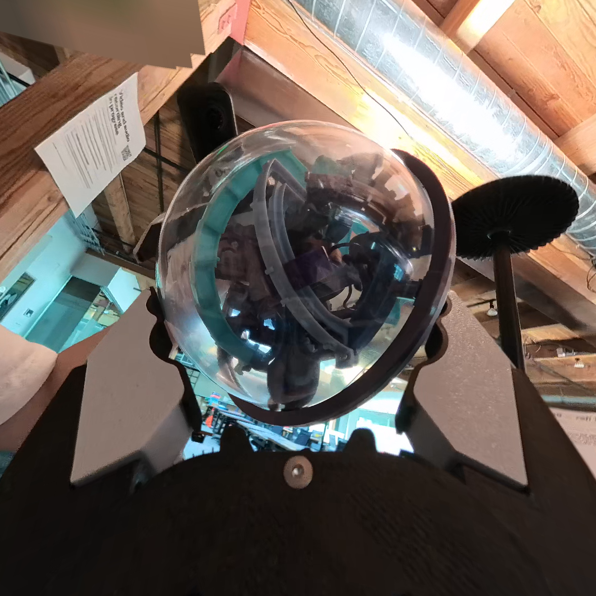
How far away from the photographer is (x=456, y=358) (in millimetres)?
80

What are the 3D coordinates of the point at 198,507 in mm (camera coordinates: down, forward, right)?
(38, 45, -18)

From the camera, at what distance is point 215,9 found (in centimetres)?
115.2

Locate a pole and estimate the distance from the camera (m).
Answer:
[508, 304], 0.780 m

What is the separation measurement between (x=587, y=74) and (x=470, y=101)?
3.831 feet

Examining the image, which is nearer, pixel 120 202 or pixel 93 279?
pixel 120 202

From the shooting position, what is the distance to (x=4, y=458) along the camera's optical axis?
0.827ft

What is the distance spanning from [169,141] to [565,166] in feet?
11.37

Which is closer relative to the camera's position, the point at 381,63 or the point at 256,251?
the point at 256,251

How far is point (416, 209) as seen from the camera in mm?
101

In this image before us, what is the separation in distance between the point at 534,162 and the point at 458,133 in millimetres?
456

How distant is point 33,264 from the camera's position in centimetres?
371.9

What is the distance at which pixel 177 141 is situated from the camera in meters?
2.82

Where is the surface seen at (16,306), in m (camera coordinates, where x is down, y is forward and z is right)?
(0.129, 3.769, -4.236)

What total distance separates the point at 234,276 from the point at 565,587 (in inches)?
4.25

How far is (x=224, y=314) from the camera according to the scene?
10.3cm

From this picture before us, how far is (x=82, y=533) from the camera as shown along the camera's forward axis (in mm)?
45

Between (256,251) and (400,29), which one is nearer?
(256,251)

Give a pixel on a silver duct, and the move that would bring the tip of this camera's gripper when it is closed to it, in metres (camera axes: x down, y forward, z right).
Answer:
(451,97), offset (-0.981, 1.086, 0.762)
